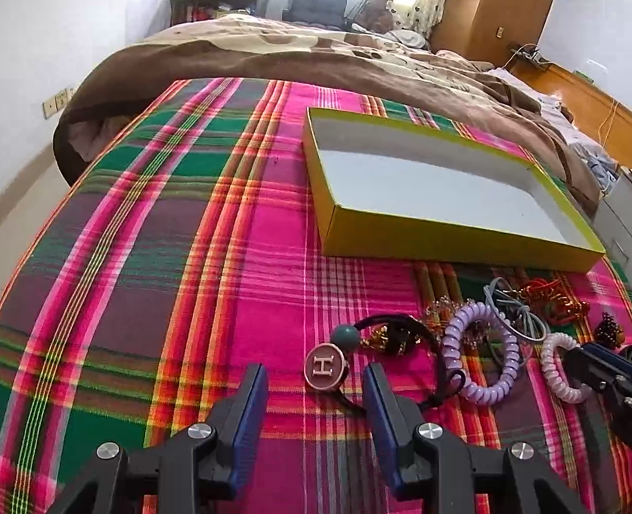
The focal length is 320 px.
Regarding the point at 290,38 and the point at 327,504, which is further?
the point at 290,38

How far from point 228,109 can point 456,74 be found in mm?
1152

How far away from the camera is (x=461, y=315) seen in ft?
0.466

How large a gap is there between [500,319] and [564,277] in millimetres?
144

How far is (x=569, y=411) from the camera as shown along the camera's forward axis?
0.128 meters

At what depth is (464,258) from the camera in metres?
0.189

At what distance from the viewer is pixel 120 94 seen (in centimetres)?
56.5

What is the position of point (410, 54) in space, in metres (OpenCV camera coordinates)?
(0.416, -0.930, 1.165)

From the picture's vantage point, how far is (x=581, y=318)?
0.609 ft

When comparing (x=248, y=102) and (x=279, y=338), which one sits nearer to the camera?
(x=279, y=338)

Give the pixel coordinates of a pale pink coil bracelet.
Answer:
(556, 371)

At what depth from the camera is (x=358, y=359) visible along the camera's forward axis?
0.138 m

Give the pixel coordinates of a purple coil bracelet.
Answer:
[480, 357]

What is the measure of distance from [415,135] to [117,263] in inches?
10.67

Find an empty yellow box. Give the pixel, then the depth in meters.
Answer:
[444, 234], 0.170 meters

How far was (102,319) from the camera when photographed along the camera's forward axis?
124 millimetres

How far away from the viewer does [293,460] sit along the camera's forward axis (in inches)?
3.99

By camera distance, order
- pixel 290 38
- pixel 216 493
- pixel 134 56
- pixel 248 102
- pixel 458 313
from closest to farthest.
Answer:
pixel 216 493 < pixel 458 313 < pixel 248 102 < pixel 134 56 < pixel 290 38

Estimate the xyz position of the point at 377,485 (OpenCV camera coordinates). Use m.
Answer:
(0.024, 0.089, 0.098)
